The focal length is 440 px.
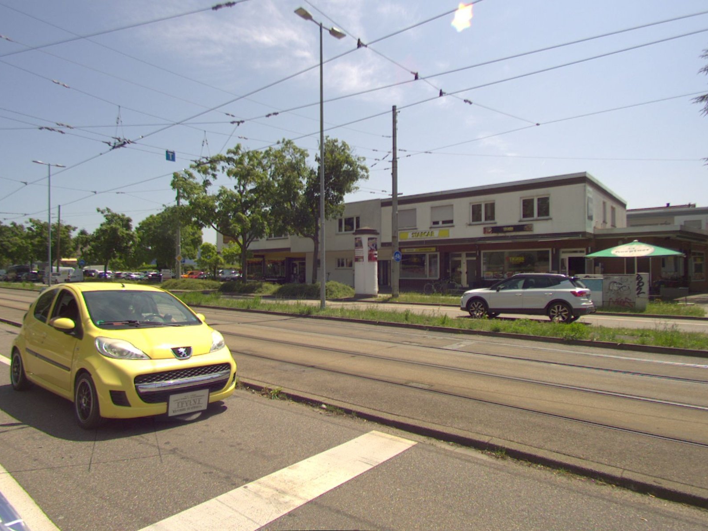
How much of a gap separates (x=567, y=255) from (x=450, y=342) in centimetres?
2141

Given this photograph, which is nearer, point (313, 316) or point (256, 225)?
point (313, 316)

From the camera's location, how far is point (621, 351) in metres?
8.98

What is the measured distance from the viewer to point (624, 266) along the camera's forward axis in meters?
27.2

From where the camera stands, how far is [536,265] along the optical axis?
1328 inches

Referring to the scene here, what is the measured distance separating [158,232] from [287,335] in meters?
47.9

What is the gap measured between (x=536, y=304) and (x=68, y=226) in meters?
71.7

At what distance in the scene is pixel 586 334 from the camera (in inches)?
391

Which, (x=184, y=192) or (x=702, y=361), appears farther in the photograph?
(x=184, y=192)

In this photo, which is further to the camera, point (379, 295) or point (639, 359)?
point (379, 295)

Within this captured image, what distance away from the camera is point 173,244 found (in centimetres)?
5333

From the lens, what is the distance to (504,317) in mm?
14896

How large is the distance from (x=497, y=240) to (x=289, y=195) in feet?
44.5

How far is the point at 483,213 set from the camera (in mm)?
29279

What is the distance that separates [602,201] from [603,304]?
18.2m

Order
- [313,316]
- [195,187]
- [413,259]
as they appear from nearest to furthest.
[313,316] → [195,187] → [413,259]

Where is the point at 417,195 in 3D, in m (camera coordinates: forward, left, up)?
(32.14, -4.49, 4.89)

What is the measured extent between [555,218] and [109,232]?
151ft

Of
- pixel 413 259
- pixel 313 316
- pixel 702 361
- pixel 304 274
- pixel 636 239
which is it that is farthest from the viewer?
pixel 304 274

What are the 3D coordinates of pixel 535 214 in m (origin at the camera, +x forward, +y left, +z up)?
(31.30, -12.47, 3.39)

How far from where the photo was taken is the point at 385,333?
37.3 feet

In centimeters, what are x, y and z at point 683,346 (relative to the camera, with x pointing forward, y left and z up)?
(887, -630, -150)

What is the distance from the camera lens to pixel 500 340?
33.6ft
